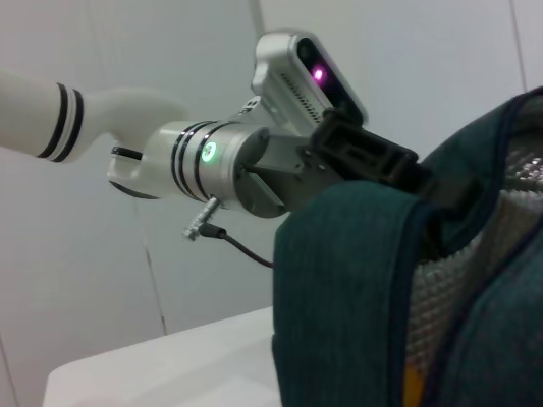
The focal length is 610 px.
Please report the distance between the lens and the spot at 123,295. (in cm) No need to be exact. About 145cm.
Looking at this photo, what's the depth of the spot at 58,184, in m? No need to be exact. About 1.39m.
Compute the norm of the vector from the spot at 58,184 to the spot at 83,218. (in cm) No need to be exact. About 9cm.
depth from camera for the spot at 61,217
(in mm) About 1404mm.
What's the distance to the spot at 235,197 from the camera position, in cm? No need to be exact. About 37cm.
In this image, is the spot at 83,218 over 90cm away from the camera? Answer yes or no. Yes.
